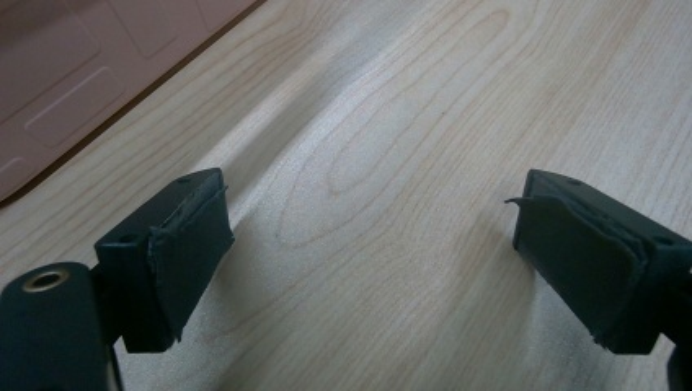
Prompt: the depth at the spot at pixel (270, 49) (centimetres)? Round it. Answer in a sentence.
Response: The camera is separated from the spot at pixel (270, 49) by 13 centimetres.

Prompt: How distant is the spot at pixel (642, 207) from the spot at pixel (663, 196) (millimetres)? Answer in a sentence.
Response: The spot at pixel (663, 196) and the spot at pixel (642, 207) sit about 9 millimetres from each other.

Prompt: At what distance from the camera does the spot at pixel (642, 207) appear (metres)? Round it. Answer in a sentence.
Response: From the viewpoint of this photo, the spot at pixel (642, 207) is 0.11 metres away.

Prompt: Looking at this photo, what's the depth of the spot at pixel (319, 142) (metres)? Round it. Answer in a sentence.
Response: From the viewpoint of this photo, the spot at pixel (319, 142) is 0.12 metres away.

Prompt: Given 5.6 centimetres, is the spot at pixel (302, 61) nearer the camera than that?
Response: No.

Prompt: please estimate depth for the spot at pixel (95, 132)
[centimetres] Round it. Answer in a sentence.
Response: The camera sees the spot at pixel (95, 132) at a depth of 12 centimetres.

